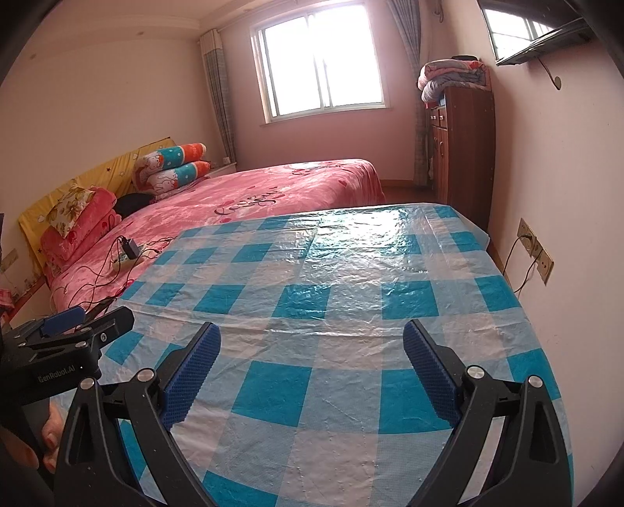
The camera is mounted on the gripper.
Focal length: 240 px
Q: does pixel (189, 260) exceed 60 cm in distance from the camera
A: no
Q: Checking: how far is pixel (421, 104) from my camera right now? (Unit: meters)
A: 1.785
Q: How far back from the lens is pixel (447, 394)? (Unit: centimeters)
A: 6.4
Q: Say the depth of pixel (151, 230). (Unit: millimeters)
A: 990
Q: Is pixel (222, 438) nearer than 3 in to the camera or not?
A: no
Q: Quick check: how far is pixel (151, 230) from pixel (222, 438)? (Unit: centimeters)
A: 116.3
